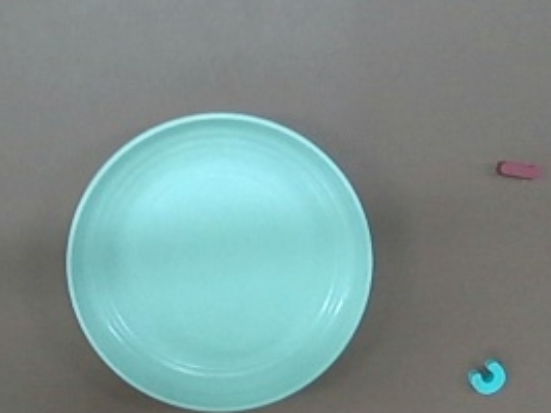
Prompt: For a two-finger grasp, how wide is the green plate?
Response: 199mm.

